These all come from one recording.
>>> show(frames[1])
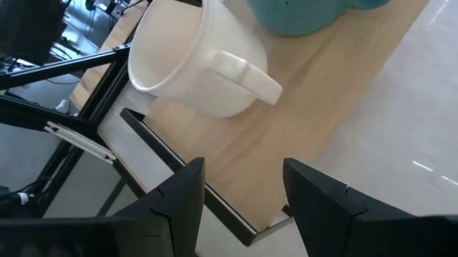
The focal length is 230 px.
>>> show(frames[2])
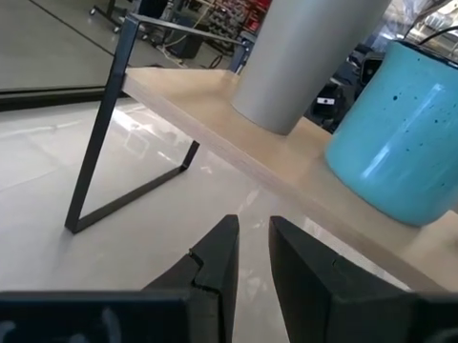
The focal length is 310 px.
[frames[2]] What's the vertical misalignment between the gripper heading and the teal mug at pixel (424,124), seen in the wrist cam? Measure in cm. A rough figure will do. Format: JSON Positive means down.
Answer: {"down_cm": -2}
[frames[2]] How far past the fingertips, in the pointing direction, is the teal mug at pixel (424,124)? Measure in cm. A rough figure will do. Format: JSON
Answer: {"estimate_cm": 9}
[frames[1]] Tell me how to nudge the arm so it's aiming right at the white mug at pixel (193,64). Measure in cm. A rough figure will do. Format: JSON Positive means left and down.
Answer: {"left_cm": 3, "down_cm": -4}
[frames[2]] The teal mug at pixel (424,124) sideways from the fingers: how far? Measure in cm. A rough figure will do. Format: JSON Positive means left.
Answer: {"left_cm": -11}
